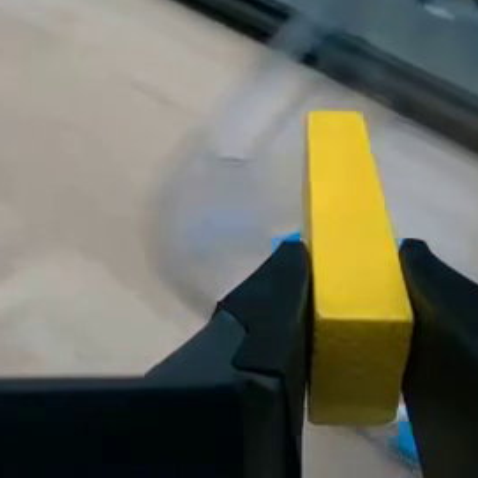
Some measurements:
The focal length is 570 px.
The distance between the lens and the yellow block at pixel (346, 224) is 10.3 cm.
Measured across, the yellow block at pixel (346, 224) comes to 1.5 cm.
